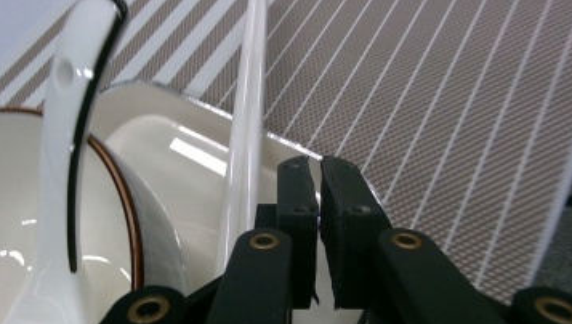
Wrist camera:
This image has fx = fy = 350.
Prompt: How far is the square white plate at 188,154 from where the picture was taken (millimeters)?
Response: 159 mm

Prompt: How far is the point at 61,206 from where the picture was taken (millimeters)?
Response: 86 mm

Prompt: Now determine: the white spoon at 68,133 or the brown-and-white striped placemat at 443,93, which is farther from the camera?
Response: The brown-and-white striped placemat

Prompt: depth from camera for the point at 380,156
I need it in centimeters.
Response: 14.1 cm

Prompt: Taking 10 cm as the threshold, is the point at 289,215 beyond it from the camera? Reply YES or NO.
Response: NO

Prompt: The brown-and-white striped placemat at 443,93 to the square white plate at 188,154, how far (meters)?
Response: 0.115 m

